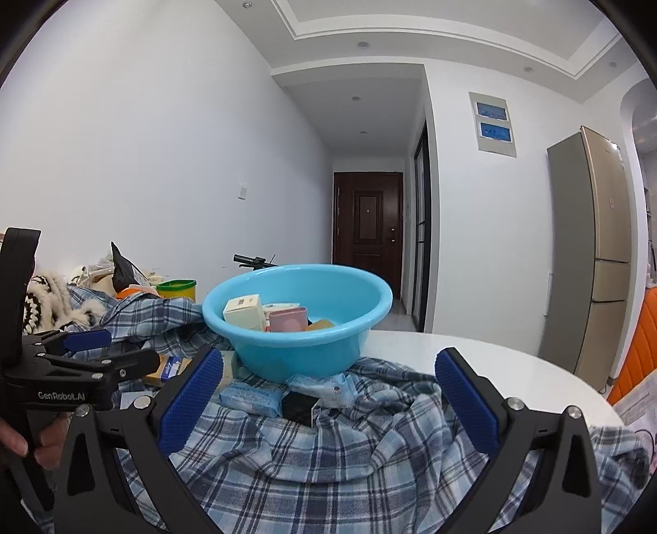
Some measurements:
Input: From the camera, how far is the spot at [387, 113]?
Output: I'd say 2.37 metres.
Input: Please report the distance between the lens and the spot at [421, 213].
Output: Roughly 2.79 metres from the viewpoint.
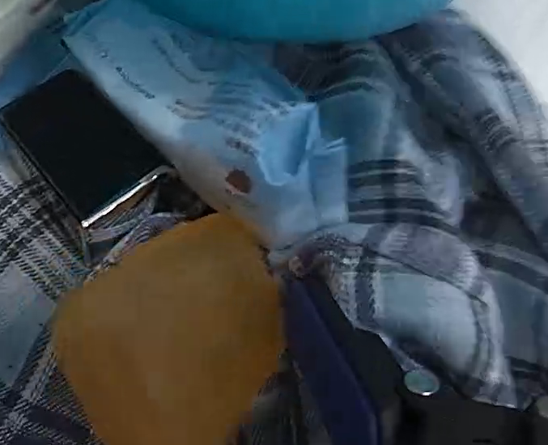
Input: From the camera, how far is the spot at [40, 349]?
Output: I'd say 0.12 metres.
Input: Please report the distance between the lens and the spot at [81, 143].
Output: Roughly 0.11 metres from the viewpoint.
